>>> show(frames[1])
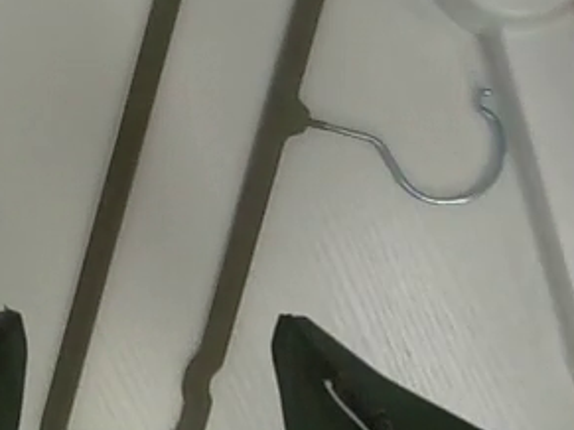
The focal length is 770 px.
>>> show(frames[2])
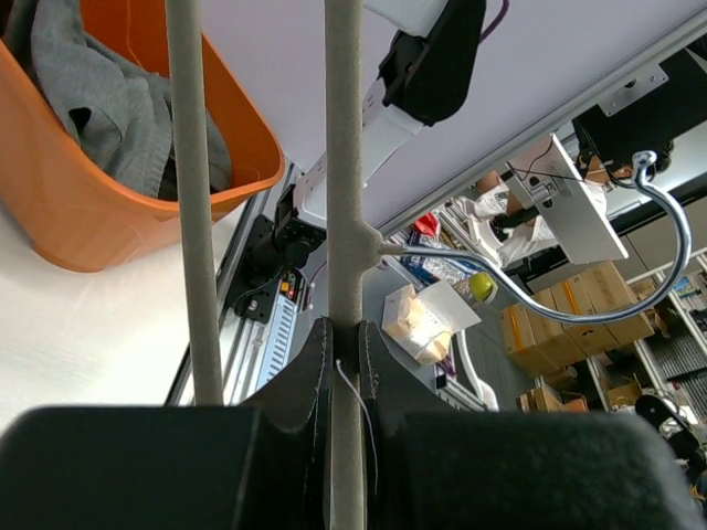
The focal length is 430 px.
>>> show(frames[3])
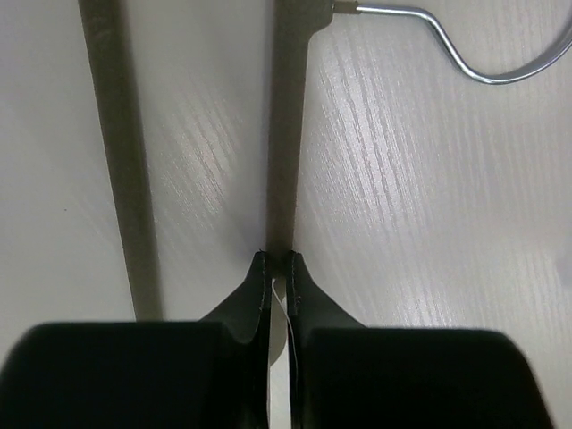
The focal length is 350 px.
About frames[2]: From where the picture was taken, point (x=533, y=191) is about 41.9 in away.
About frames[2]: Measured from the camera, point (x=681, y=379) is 148.2 in away.
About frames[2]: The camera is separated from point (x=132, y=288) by 19.5 in.
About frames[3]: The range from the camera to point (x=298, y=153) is 5.0 in.
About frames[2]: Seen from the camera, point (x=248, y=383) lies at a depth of 21.6 in.
